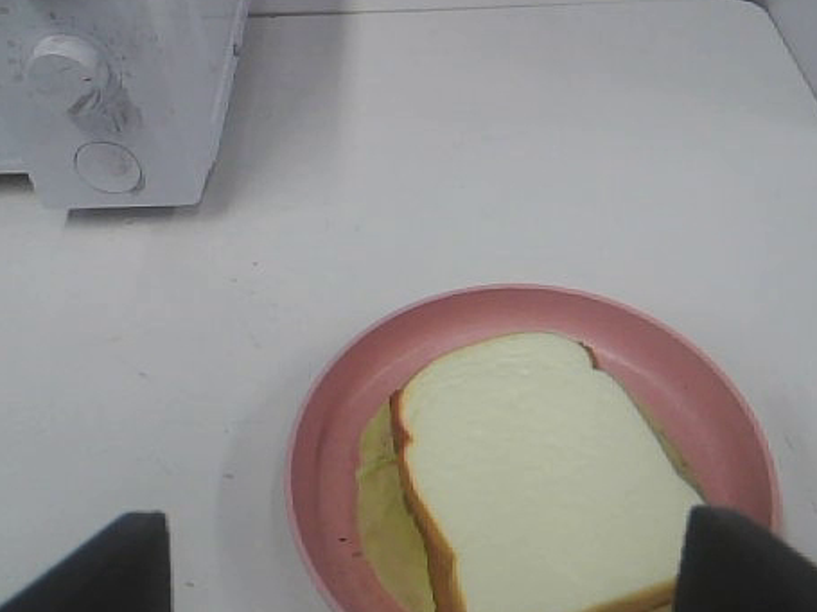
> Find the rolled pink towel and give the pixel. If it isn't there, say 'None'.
None
> From the wrist camera view, how far is the sandwich at x=541, y=492 from the fingertips? If it isn't there, say 'None'.
9.4 inches
> Where in the image do you see a round pink plate, and how far from the camera (in inches)? If it isn't there, say 'None'.
x=343, y=411, 16.8 inches
